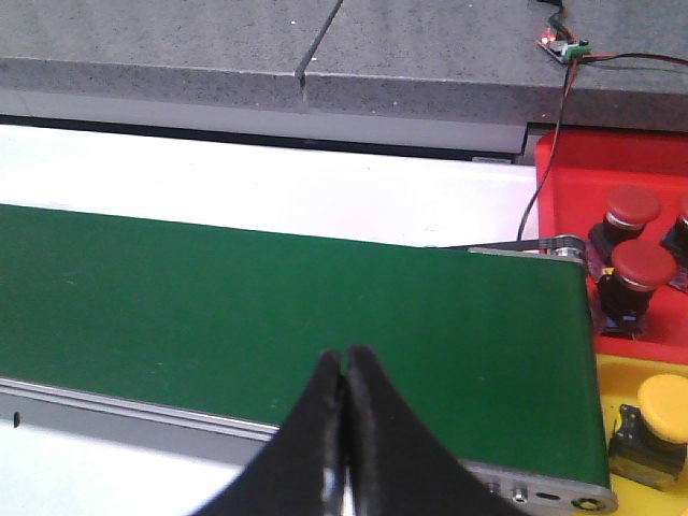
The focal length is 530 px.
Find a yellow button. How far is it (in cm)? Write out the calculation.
Position in the image: (662, 392)
Edge pixels: (662, 374), (662, 439)
Apparent size = 439 - 374 = 65 px
Real size ≈ 3.4 cm
Depth = focal length · real size / apparent size = 530 · 3.4 / 65 = 27.7 cm
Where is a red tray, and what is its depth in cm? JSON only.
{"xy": [596, 160], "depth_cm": 51.5}
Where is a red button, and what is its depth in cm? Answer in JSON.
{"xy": [634, 204], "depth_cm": 38.2}
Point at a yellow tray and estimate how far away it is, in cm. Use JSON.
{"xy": [621, 375], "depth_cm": 35.6}
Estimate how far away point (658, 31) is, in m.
0.520
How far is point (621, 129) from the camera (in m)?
0.488
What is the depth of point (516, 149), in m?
0.539
